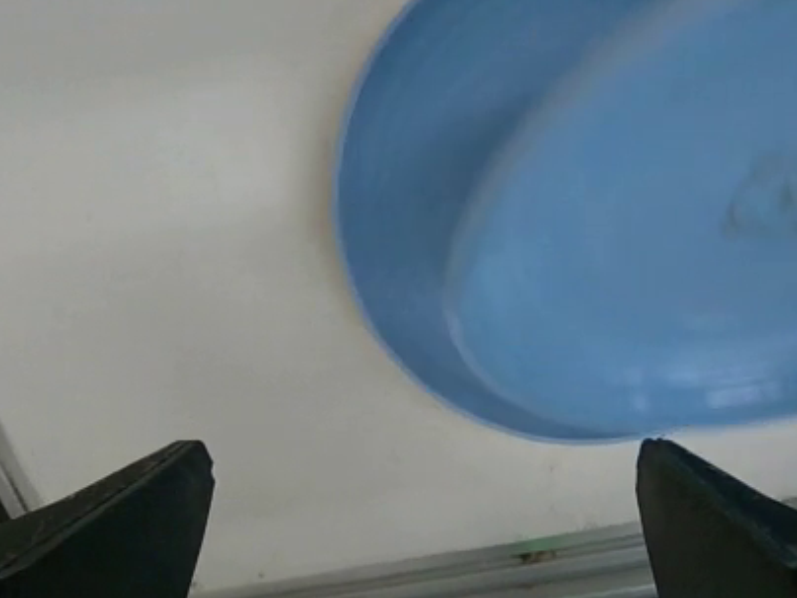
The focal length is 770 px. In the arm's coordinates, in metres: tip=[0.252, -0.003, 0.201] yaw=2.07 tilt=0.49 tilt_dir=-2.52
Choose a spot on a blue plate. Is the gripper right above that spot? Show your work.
Blue plate: pixel (513, 14)
Where the gripper would land: (462, 240)
Gap right in the picture ≈ 0.020 m
Gap up in the picture ≈ 0.084 m
Picture right, in the arm's axes = (cos(yaw), sin(yaw)) = (cos(2.07), sin(2.07)) = (-0.479, 0.878)
Picture up, in the arm's axes = (-sin(yaw), cos(yaw)) = (-0.878, -0.479)
Move = gap right · picture right + gap up · picture up = 0.020 · (-0.479, 0.878) + 0.084 · (-0.878, -0.479) = (-0.083, -0.023) m
Goal = tip + move = (0.252, -0.003) + (-0.083, -0.023) = (0.169, -0.026) m
Distance to move = √((-0.083)² + (-0.023)²) = 0.086 m
Lined up (within 0.02 m)? 0.086 ≥ 0.02, so no
